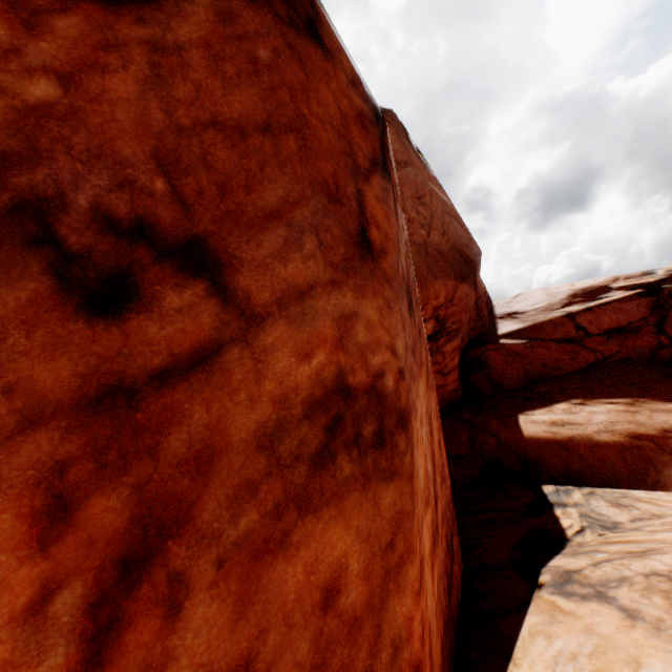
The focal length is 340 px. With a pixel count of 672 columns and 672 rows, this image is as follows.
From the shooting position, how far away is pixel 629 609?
3.38m

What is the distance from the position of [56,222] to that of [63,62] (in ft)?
2.07

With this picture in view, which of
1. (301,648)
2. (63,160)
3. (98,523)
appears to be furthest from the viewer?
(301,648)

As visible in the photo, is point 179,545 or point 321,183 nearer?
point 179,545

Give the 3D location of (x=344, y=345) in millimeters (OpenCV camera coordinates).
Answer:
(47, 53, 1777)

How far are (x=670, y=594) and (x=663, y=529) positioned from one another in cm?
236

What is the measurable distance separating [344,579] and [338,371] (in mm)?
950

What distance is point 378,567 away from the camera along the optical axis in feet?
5.59

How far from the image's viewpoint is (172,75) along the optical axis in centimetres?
146

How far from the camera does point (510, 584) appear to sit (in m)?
4.50

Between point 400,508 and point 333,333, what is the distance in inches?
44.2

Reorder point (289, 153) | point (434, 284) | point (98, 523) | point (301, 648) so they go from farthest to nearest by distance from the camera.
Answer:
point (434, 284), point (289, 153), point (301, 648), point (98, 523)

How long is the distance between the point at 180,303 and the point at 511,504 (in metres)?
8.09

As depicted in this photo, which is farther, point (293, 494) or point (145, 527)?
point (293, 494)

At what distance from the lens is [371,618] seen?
1594 mm

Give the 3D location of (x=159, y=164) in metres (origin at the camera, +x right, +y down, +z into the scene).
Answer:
(-0.73, -0.70, 1.38)

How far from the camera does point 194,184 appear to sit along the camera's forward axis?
144cm

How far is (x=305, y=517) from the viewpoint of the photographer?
1.49 meters

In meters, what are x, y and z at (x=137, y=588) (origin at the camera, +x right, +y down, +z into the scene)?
(-0.69, 0.87, 1.16)

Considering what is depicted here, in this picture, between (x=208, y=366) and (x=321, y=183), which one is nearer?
(x=208, y=366)

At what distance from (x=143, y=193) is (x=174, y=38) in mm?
762

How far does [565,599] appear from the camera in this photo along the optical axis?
12.7 ft

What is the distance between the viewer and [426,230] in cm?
1101
